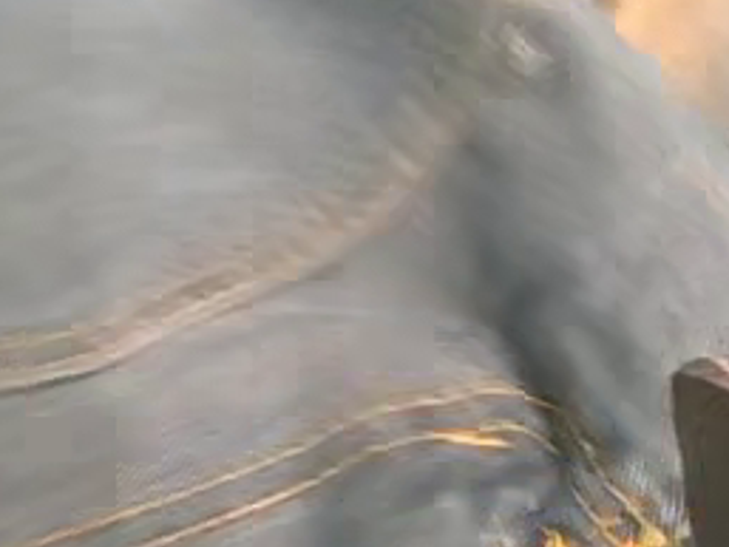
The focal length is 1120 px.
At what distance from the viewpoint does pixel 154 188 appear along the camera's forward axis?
0.202 m

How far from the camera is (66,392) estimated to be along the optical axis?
0.574ft

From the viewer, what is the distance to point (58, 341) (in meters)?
0.181

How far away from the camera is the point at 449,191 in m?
0.198

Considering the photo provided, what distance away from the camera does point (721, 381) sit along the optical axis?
9.2cm

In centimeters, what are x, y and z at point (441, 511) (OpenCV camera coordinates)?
(1.1, 3.5, 16.6)

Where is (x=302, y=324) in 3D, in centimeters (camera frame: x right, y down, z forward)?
(-1.1, 0.8, 18.5)

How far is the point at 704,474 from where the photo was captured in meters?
0.095

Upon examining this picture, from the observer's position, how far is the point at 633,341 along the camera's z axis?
0.520 feet

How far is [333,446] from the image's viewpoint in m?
0.171

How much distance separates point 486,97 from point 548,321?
49 millimetres

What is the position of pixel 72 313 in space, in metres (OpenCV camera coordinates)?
(-0.049, 0.007, 0.185)

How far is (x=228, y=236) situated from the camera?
0.643 feet
